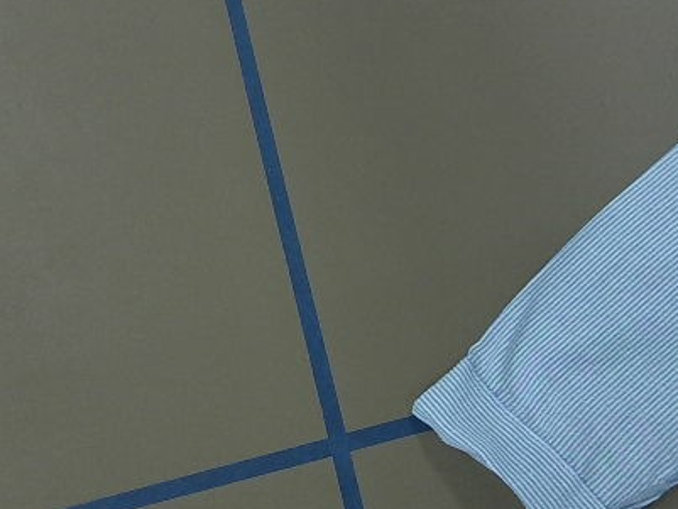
distance between point (210, 213) and point (396, 39) (inches): 6.0
distance from camera to point (332, 349) (inches): 17.2
point (628, 415) observed depth (inches): 15.8
point (609, 460) distance to camera (inches): 15.5
point (68, 332) depth (inches): 18.2
straight-line distance point (609, 460) to point (339, 207) (inches): 7.9
point (339, 207) distance to camera (inches): 18.0
point (396, 39) camera distance (inches): 18.8
